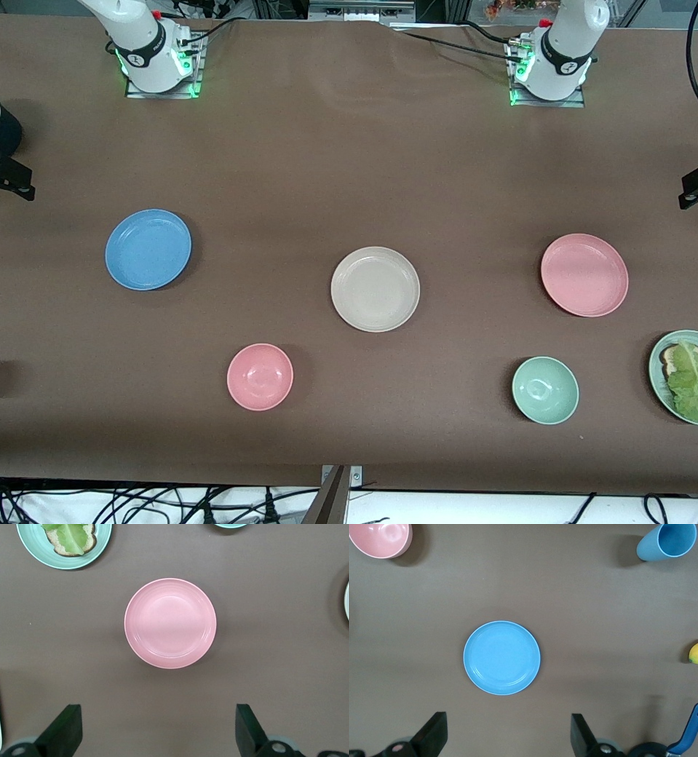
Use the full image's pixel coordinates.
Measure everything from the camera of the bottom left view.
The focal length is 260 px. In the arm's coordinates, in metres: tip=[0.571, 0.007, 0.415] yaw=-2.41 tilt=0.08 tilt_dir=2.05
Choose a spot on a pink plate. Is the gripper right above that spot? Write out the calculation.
Pink plate: pixel (170, 622)
Spot straight below the gripper: (175, 608)
Error right in the picture: about -0.010 m
Error up in the picture: about -0.031 m
Picture right, in the arm's axes = (cos(yaw), sin(yaw)) = (cos(-2.41), sin(-2.41)) = (-0.744, -0.668)
Picture up, in the arm's axes = (-sin(yaw), cos(yaw)) = (0.668, -0.744)
Move = error right * picture right + error up * picture up = -0.010 * (-0.744, -0.668) + (-0.031) * (0.668, -0.744) = (-0.013, 0.030) m
Target = tip + move = (0.571, 0.007) + (-0.013, 0.030) = (0.558, 0.037) m
Length of the move = sqrt((-0.013)^2 + 0.030^2) = 0.033 m
Lined up (within 0.02 m)? 0.033 >= 0.02, so no
